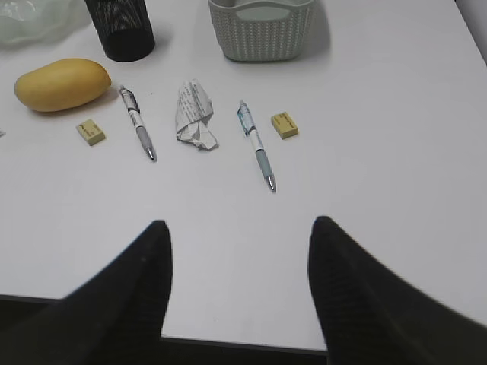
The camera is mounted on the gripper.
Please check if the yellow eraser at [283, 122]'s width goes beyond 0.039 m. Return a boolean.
False

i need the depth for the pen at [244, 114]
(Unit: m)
The camera is 0.467 m from the pen at [244, 114].

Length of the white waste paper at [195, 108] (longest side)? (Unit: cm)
Best guess, 8.4 cm.

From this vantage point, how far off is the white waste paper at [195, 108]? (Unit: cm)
Estimated at 44.8 cm.

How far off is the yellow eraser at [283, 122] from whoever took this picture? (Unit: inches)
Roughly 17.8 in.

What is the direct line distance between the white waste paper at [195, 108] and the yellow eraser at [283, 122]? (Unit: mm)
About 108 mm.

